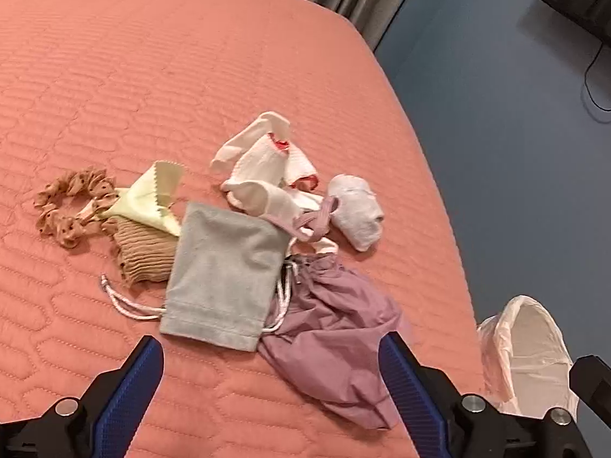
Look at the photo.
1. Scanning this image left to right, as in English, would you reach the tan scrunchie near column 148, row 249 before or after the centre?
before
2. Which way should the camera pan to push the tan scrunchie out of the frame as quickly as possible: left or right?
right
